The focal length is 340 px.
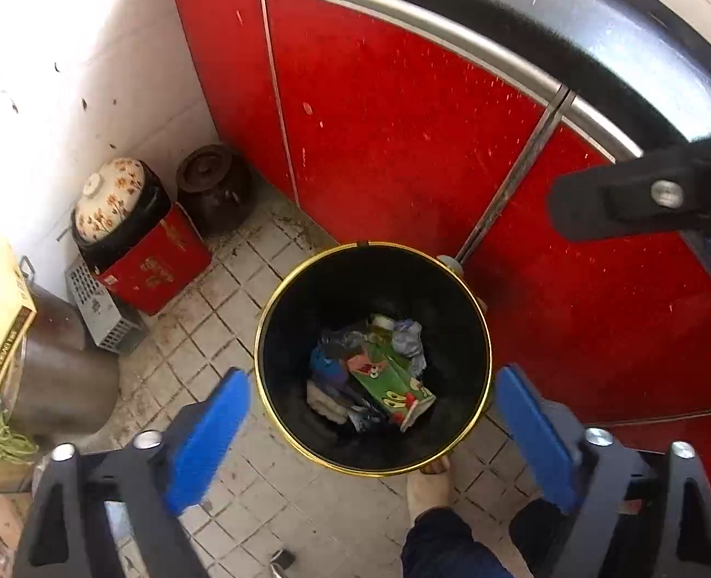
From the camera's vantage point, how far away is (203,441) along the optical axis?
0.08 meters

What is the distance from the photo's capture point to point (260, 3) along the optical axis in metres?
0.32

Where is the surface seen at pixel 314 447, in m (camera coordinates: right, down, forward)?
(-0.041, 0.156, 0.305)

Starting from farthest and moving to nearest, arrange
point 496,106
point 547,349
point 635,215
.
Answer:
point 547,349 > point 496,106 > point 635,215

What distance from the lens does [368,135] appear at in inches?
15.79

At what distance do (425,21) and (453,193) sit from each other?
0.657 feet

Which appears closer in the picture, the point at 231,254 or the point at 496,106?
the point at 496,106

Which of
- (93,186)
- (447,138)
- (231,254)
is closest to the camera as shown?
(447,138)

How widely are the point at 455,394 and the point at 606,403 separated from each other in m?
0.27

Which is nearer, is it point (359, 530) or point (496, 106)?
point (496, 106)

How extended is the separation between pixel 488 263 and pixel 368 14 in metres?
0.32

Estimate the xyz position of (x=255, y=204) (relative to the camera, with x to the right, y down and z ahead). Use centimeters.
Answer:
(-30.4, -25.3, 97.4)

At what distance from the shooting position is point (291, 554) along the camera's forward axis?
2.045 feet

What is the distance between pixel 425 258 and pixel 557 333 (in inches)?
8.60

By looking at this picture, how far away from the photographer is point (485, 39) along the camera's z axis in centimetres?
18.4

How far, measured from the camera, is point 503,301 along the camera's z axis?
17.49 inches

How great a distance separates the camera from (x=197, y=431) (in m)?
0.08

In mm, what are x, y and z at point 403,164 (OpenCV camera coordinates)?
(58, -154, 395)

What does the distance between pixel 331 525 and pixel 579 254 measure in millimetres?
761

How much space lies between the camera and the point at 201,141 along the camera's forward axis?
2.789 ft

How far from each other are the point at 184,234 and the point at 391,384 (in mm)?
599

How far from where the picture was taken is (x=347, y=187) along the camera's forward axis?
1.803 ft

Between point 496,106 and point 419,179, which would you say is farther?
point 419,179
